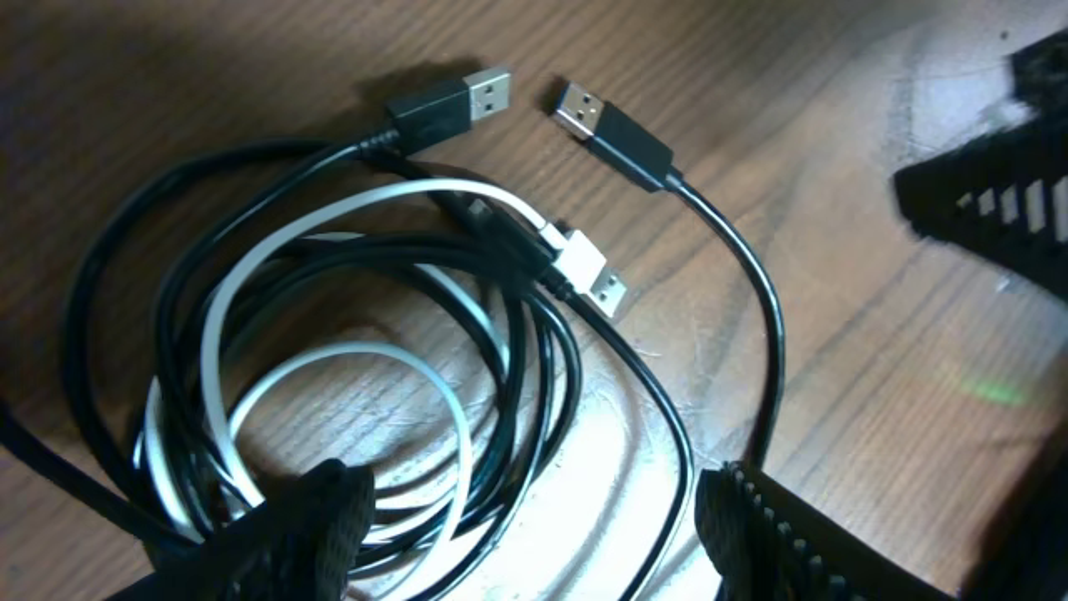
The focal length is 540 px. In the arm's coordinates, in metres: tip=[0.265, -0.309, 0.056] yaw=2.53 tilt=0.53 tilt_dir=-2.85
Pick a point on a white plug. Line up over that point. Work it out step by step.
White plug: pixel (574, 266)
Going straight down, the gripper lands at: (465, 417)
Gap right in the image: about 0.032 m
Gap up in the image: about 0.041 m
Image right, in the arm's axes = (cos(yaw), sin(yaw)) = (cos(2.53), sin(2.53)) = (-0.819, 0.574)
Image up, in the arm's axes = (-sin(yaw), cos(yaw)) = (-0.574, -0.819)
Move = gap right * image right + gap up * image up = 0.032 * (-0.819, 0.574) + 0.041 * (-0.574, -0.819) = (-0.050, -0.015) m
New position = tip + move = (0.265, -0.309) + (-0.050, -0.015) = (0.215, -0.324) m
Length of the move = sqrt((-0.050)^2 + (-0.015)^2) = 0.052 m
Lined up before moving (within 0.02 m)? 0.052 >= 0.02, so no
